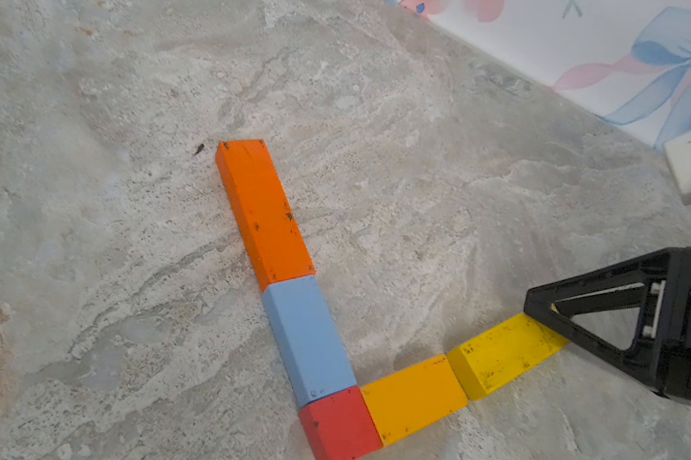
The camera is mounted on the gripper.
Q1. Report the point-to-point distance between the yellow block at (503,353) and the long orange block at (264,213).
A. 0.099 meters B. 0.060 meters C. 0.161 meters D. 0.037 meters
A1. C.

Q2. How wide does the long orange block at (264,213) measure?
A. 0.032 meters B. 0.017 meters
A2. A.

Q3. which is deeper the red block at (337,428) or the long orange block at (264,213)
A. the long orange block B. the red block
A3. A.

Q4. Roughly how long would you say the light blue block at (307,338) is?
A. 0.013 meters B. 0.028 meters C. 0.059 meters
A4. C.

Q5. Judging by the image, how wide do you think the light blue block at (307,338) is?
A. 0.067 meters B. 0.032 meters
A5. B.

Q6. The length of the long orange block at (264,213) is what?
A. 0.086 meters B. 0.890 meters C. 0.408 meters D. 0.187 meters
A6. A.

Q7. Quick check: how far is the light blue block at (307,338) from the red block at (337,428)?
A. 0.025 meters B. 0.135 meters C. 0.077 meters D. 0.044 meters
A7. D.

